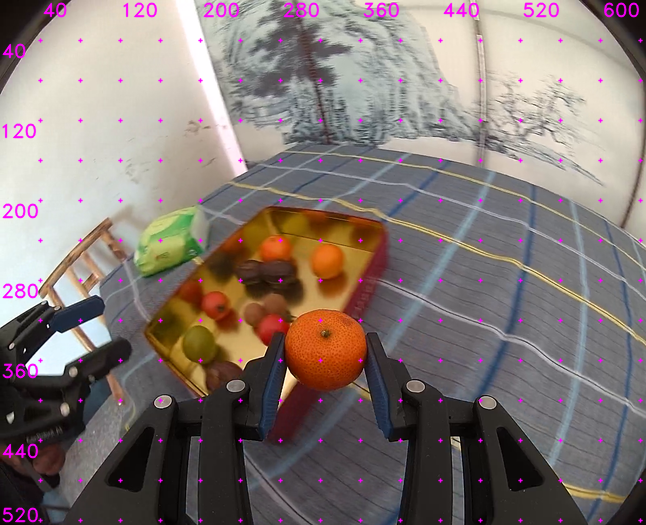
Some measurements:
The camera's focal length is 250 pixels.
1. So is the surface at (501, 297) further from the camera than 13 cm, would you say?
yes
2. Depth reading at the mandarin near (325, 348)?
Maybe 10.0 cm.
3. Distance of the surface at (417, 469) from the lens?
I'd estimate 4.4 cm.
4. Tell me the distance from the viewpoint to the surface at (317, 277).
About 27.1 cm from the camera.
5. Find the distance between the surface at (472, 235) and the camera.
It's 29.2 cm away.
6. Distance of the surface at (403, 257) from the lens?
It's about 28.6 cm away.
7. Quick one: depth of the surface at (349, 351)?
Somewhere near 10.1 cm.
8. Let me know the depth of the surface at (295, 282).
I'd say 28.9 cm.
